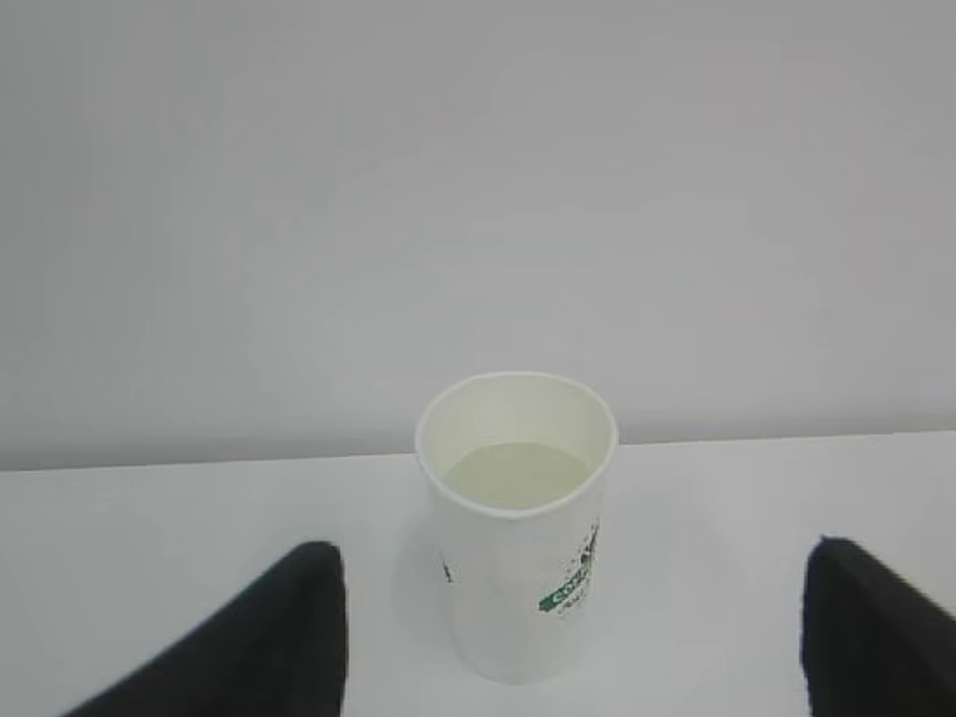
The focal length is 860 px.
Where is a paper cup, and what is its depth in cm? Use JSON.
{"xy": [518, 520], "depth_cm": 29.9}
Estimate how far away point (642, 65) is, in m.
0.399
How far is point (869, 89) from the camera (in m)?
0.414
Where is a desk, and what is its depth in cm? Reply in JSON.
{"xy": [873, 494], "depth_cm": 48.5}
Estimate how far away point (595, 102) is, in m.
0.408
